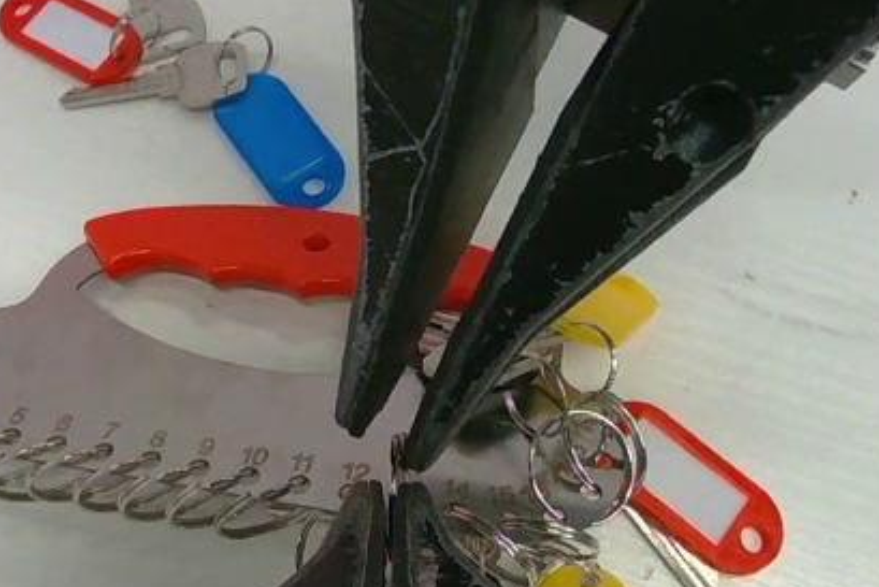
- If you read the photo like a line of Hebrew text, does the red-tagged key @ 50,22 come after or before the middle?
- After
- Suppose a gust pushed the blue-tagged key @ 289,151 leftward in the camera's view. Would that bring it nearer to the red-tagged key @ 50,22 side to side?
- Yes
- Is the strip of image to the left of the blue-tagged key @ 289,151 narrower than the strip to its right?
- Yes
